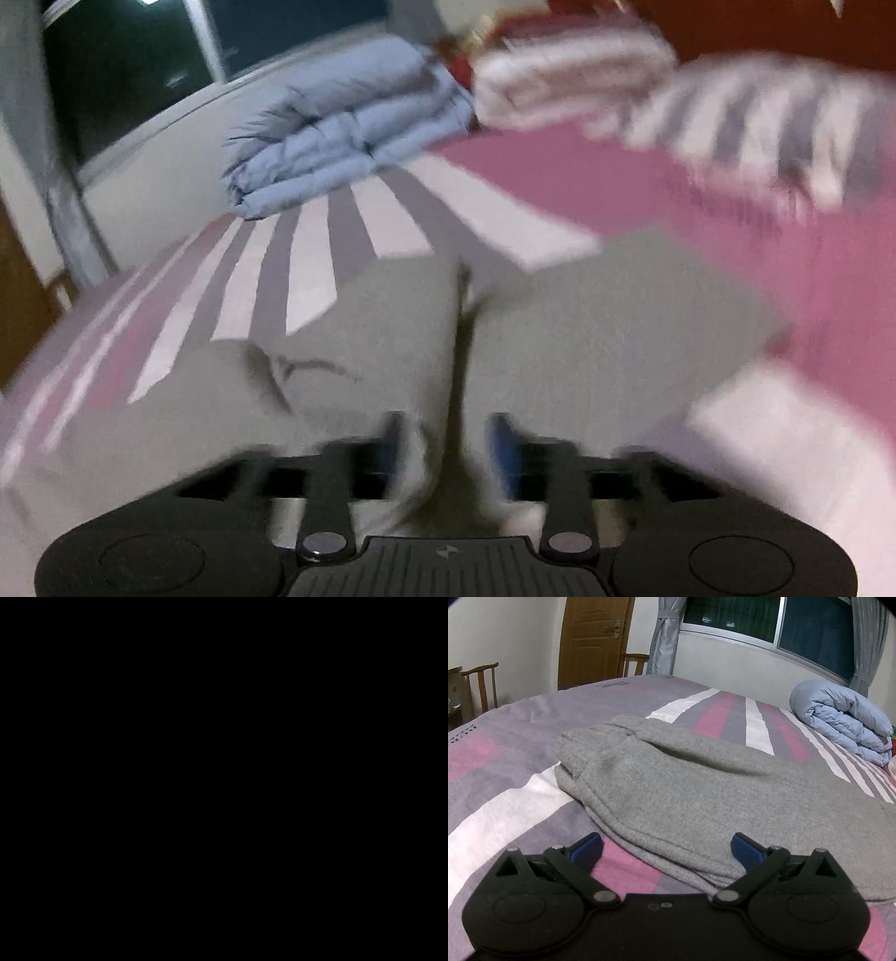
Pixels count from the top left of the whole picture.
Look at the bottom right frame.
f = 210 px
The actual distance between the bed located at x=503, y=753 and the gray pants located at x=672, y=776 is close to 213 millimeters.
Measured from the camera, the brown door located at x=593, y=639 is 1479 millimeters away.
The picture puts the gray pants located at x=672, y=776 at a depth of 184 millimeters.
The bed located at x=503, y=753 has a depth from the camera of 200 millimeters.
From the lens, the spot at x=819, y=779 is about 242 millimeters away.
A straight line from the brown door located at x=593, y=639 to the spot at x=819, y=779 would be 2040 millimeters long.
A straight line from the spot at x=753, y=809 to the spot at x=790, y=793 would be 67 millimeters long.
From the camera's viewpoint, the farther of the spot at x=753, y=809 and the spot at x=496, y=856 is the spot at x=753, y=809.
